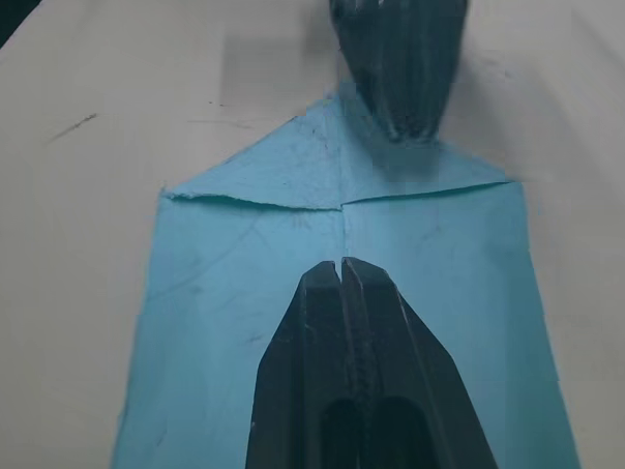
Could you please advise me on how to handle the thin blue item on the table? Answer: Hold it gently and press along the creases so that it doesn't tear or wrinkle.
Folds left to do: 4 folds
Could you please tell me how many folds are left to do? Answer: 4 folds
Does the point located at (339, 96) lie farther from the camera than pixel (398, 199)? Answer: yep
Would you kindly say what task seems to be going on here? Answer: Folding paper, likely origami.
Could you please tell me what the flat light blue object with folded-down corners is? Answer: It is a sheet of paper that has been partly folded.
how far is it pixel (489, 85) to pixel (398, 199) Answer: Looks like 6.6 cm.
